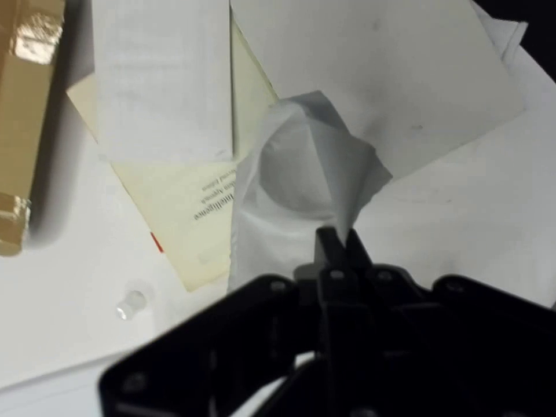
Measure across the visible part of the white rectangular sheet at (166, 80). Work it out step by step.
Real span: about 13.0 cm
Endpoints: (98, 82), (230, 79)
Span in the image = sqrt((230 - 98)^2 + (82 - 79)^2) = 132 px
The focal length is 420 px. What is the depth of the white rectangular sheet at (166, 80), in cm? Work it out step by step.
Depth = focal length * real span / span in the image = 420 * 13.0 / 132 = 41.4 cm
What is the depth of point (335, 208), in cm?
16.2
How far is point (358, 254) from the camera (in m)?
0.14
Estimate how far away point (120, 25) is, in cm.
41.4
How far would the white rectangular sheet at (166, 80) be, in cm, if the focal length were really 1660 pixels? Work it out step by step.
Depth = focal length * real span / span in the image = 1660 * 13.0 / 132 = 163.5 cm
